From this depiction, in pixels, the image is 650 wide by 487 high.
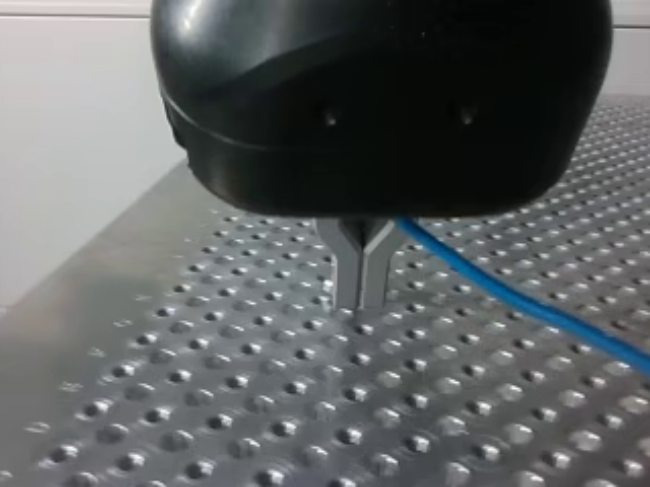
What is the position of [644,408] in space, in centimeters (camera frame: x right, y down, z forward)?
(10.5, 5.4, 20.3)

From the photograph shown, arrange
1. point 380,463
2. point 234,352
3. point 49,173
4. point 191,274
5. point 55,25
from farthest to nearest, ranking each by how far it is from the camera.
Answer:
1. point 49,173
2. point 55,25
3. point 191,274
4. point 234,352
5. point 380,463

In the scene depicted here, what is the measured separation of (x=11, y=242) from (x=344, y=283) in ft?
4.488

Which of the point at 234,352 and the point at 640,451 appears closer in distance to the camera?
the point at 640,451

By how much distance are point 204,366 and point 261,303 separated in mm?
47

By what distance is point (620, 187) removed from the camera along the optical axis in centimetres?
40.2

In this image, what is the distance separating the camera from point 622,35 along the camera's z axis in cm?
104.1

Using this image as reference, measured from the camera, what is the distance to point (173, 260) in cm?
29.2

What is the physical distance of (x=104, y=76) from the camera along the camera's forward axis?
3.951 feet

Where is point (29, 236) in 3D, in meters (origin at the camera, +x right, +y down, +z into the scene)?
(-0.668, -0.016, 1.389)

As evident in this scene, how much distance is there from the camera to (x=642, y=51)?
1044mm

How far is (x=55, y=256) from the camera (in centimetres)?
140.6

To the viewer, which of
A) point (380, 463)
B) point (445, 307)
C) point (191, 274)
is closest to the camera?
point (380, 463)

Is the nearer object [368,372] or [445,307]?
[368,372]

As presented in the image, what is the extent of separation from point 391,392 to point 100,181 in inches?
48.09

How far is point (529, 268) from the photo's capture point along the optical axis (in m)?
0.293

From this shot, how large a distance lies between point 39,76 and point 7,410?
3.893 ft

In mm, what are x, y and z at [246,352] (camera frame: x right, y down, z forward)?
(-29, 41, 229)

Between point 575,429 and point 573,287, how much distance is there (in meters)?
0.100

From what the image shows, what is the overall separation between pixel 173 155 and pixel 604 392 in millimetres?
1151

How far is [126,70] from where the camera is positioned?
3.921 ft

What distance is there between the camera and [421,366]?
0.731 ft

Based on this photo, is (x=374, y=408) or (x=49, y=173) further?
(x=49, y=173)
